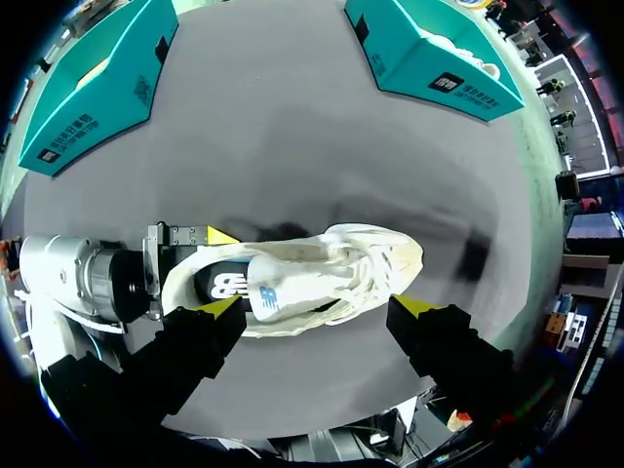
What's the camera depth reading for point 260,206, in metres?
0.250
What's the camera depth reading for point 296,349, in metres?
0.252
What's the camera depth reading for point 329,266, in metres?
0.184
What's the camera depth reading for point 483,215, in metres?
0.329
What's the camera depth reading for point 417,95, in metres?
0.294
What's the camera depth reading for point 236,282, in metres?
0.203
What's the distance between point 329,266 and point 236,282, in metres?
0.101
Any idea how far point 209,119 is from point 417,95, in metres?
0.355
